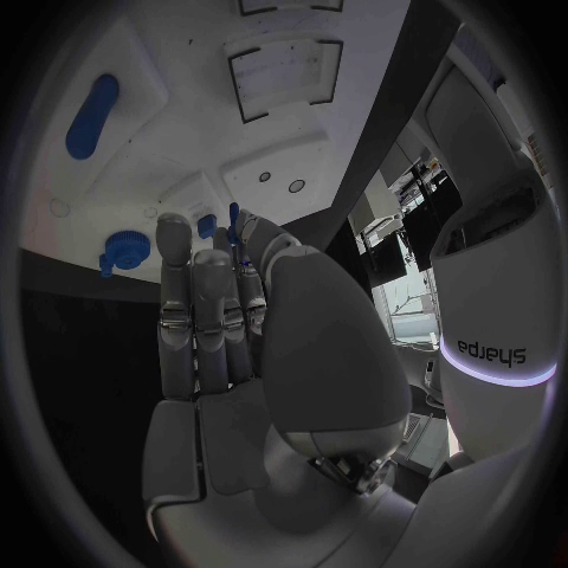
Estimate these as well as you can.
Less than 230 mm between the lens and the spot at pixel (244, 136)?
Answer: yes
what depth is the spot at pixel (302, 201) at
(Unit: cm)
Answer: 23.4 cm
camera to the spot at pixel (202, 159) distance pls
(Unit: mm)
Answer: 110 mm
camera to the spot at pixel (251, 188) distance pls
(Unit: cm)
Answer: 16.6 cm
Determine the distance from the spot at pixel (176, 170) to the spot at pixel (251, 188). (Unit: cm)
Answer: 8.2 cm
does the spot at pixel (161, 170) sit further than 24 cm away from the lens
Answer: no
